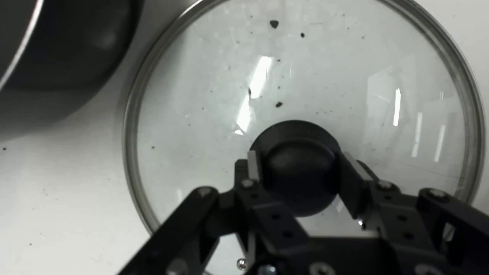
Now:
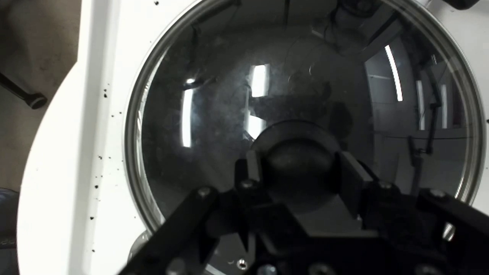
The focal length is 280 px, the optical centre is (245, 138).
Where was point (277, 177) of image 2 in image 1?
moved
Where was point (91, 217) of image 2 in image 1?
out of view
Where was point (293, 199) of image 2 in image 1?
moved
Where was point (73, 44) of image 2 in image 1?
out of view
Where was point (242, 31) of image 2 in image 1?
out of view
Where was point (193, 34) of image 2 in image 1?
out of view
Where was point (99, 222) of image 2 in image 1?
out of view
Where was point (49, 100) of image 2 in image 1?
out of view
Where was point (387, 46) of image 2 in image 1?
out of view
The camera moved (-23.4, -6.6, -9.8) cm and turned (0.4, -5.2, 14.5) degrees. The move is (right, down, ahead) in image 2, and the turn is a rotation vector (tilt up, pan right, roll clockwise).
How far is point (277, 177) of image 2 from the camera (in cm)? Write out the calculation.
In image 1: it moved, so can't triangulate
Estimated depth ≈ 15.9 cm
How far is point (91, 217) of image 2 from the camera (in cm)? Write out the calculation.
In image 1: out of view, so can't triangulate
Estimated depth ≈ 38.7 cm
